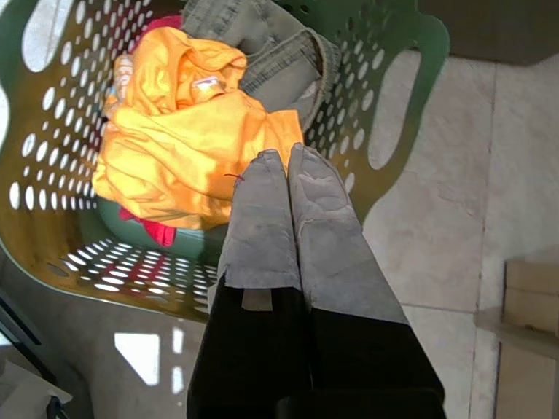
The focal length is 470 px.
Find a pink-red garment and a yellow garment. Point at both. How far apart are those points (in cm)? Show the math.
Pink-red garment: at (162, 232), depth ≈ 61.6 cm
Yellow garment: at (188, 130), depth ≈ 47.7 cm
Difference in the image plane ≈ 12.9 cm
Depth difference = 61.6 − 47.7 = 13.9 cm
Total distance = √(difference in the image plane² + depth difference²) = √(12.9² + 13.9²) = 19.0 cm
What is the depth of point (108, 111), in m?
0.500
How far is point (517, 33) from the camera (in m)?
0.643
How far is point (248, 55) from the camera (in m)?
0.555
